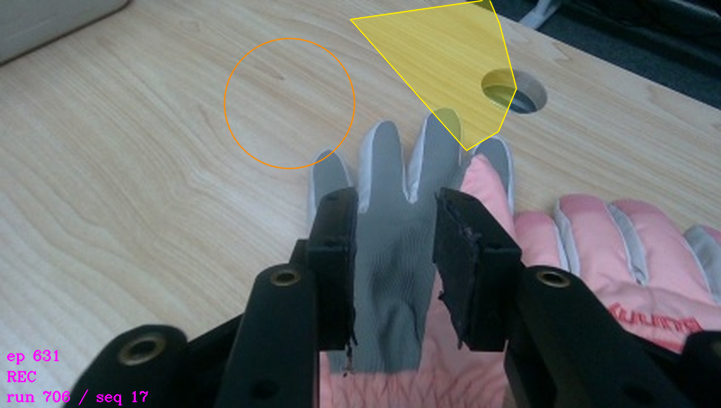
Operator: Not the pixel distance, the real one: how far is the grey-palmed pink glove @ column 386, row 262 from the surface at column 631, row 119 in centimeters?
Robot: About 23.5 centimeters.
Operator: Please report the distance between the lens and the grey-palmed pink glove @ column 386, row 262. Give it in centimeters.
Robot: About 16.1 centimeters.
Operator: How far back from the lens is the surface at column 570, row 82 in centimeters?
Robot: About 28.9 centimeters.
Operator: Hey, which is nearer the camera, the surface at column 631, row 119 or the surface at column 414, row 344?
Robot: The surface at column 414, row 344.
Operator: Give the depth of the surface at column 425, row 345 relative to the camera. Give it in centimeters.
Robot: About 13.8 centimeters.
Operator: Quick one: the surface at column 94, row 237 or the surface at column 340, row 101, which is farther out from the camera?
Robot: The surface at column 340, row 101.
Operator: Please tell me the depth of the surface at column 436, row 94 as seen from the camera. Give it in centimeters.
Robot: About 27.3 centimeters.
